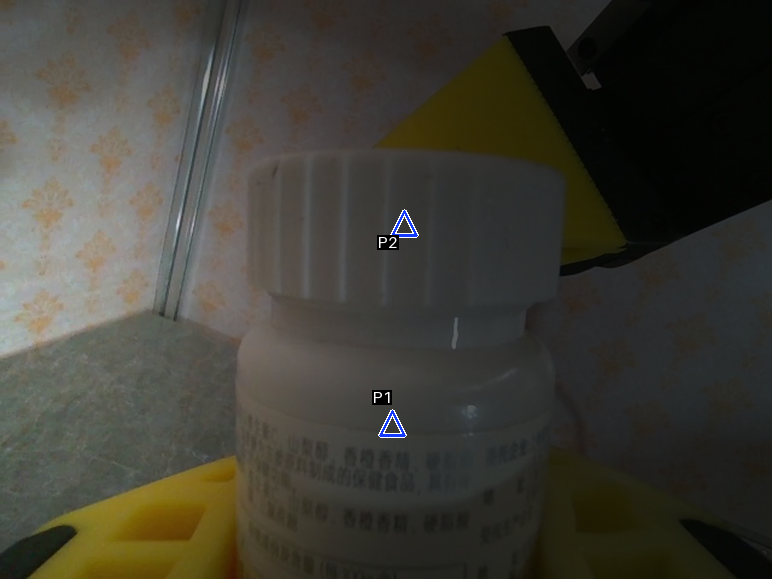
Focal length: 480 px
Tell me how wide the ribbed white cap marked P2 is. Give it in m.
0.018 m
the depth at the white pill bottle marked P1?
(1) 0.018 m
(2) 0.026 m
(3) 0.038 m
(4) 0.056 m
4
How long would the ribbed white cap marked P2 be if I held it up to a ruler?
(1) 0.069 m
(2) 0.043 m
2
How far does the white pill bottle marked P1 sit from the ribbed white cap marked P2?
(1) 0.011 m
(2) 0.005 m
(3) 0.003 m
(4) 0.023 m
4
